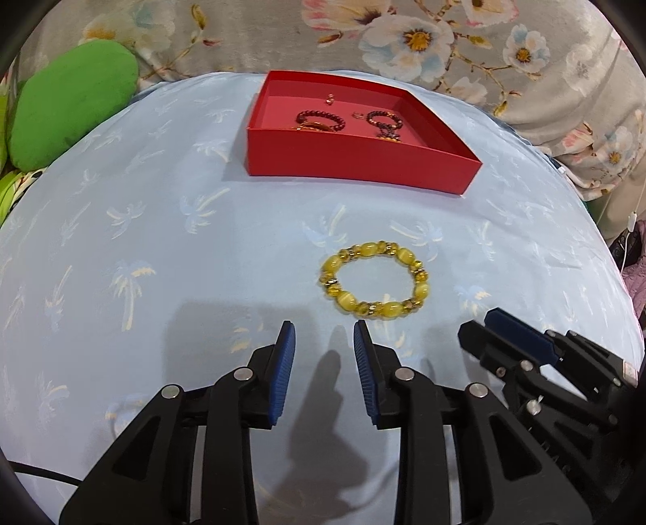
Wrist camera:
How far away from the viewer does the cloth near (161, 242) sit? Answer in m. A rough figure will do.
Roughly 0.16 meters.
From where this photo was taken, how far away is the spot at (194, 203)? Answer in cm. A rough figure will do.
Roughly 18 centimeters.
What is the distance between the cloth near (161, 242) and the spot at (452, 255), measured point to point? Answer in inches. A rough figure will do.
About 9 inches apart.
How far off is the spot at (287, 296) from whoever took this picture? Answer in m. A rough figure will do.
I'd say 0.15 meters.
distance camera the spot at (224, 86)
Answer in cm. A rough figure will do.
33 centimeters, roughly.
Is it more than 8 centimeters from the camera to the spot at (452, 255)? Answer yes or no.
Yes.
